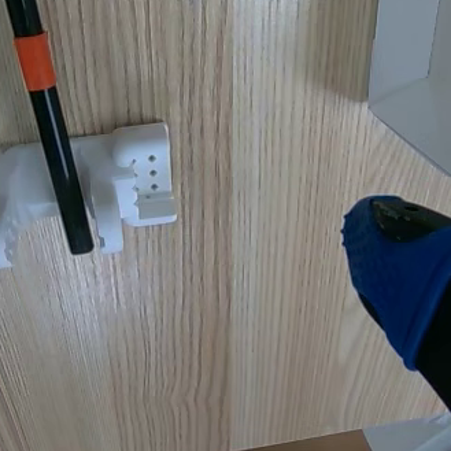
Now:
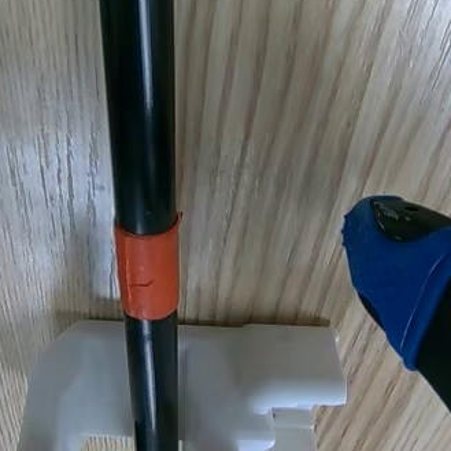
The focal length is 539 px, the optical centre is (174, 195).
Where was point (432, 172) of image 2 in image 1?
[181, 6]
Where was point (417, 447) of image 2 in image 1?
[253, 217]
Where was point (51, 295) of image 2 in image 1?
out of view
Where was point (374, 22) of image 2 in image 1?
out of view
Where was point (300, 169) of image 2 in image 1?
[113, 17]
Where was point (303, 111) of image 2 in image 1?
out of view
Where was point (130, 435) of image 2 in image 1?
[55, 201]
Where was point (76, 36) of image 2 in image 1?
out of view
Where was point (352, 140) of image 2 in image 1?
out of view
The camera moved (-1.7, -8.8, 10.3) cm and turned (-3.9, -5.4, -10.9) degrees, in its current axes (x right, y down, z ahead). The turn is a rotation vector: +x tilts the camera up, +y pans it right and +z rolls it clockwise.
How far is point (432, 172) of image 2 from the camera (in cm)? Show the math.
Match in image 1: (181, 6)
Lens distortion: small
With the camera's turn undone = (181, 6) rotated by (3.9, 5.4, 10.9) degrees = (273, -28)
Parallax in y = -28 − 172 = -200 px
Pixels from centre = -28 − 195 = -223 px
Depth = (focal length × move down − pixels from centre × move ahead) ÷ parallax = (539 × (-8.8) − (-223) × 10.3) ÷ (-200) = (-4743.2 − (-2296.9)) ÷ (-200) = -2446.3 ÷ (-200) = 12.2 cm
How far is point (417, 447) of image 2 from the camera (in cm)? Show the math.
Match in image 1: (253, 217)
Lens distortion: small
With the camera's turn undone = (253, 217) rotated by (3.9, 5.4, 10.9) degrees = (303, 200)
Parallax in y = 200 − 447 = -247 px
Pixels from centre = 200 − 195 = 5 px
Depth = (focal length × move down − pixels from centre × move ahead) ÷ parallax = (539 × (-8.8) − 5 × 10.3) ÷ (-247) = (-4743.2 − 51.5) ÷ (-247) = -4794.7 ÷ (-247) = 19.4 cm
